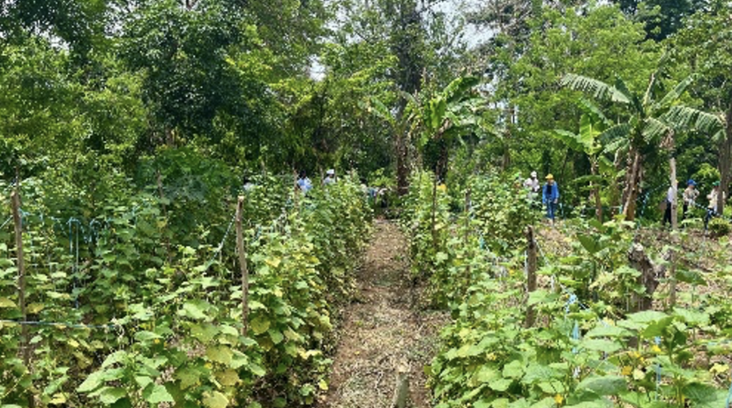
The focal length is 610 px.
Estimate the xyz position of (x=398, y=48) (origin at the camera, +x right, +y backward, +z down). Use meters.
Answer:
(1.41, -26.83, -6.81)

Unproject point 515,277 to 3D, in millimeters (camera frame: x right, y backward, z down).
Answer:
(1085, -4438, 531)

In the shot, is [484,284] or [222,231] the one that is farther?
[222,231]

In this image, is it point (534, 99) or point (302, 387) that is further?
point (534, 99)

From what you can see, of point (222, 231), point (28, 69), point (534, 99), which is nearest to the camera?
point (222, 231)

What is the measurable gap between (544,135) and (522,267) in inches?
665

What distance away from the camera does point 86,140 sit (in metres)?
11.7

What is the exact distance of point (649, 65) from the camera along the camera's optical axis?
69.6 feet

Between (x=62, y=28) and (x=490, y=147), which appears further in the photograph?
(x=490, y=147)

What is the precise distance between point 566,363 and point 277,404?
272 centimetres

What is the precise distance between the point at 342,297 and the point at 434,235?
157 cm

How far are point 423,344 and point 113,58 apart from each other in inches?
348

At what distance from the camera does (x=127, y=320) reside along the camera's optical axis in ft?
10.8

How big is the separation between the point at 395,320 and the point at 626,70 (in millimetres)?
16172

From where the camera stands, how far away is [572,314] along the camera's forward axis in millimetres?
3041

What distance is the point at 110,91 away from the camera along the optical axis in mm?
13250

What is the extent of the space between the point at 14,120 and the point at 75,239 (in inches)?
246

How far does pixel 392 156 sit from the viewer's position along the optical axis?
23.2 metres

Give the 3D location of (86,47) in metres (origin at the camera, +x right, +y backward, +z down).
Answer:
(-4.16, -9.12, -2.34)

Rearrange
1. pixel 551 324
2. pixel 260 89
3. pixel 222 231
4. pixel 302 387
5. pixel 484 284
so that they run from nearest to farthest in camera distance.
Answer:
pixel 551 324, pixel 484 284, pixel 302 387, pixel 222 231, pixel 260 89

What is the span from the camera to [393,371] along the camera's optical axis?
6.02 meters

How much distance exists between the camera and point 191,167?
793 centimetres

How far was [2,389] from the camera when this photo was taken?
3248 mm
